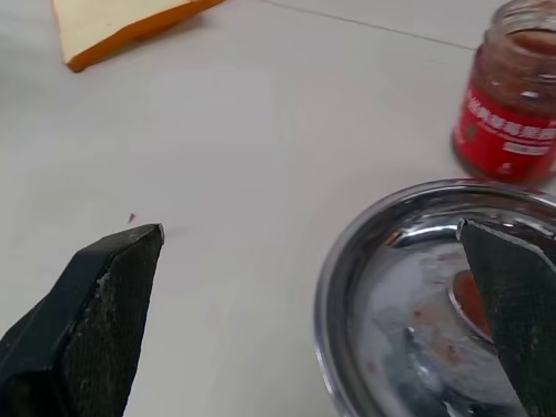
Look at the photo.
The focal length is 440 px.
Prompt: Would you say the point at <495, 145> is behind the point at <351, 410>, depth-wise, from the camera's view?
Response: Yes

Prompt: i need the depth for the point at <407, 282>
No need to be exact. Use a full sentence.
Response: Relative to the camera, the point at <407, 282> sits at a depth of 8 inches.

Prompt: What depth does the camera see the point at <546, 266> at? No need to be exact. Use a full sentence.
Response: The scene depth at the point at <546, 266> is 3 inches.

